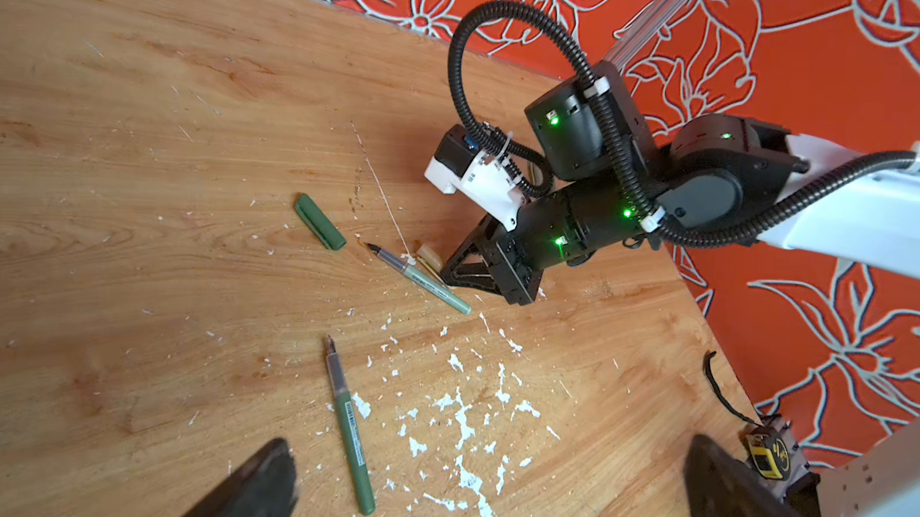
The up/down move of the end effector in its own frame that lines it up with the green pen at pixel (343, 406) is 6.0 in down.
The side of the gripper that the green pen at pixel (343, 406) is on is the left.
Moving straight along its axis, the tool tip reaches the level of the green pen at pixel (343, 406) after 5.8 in.
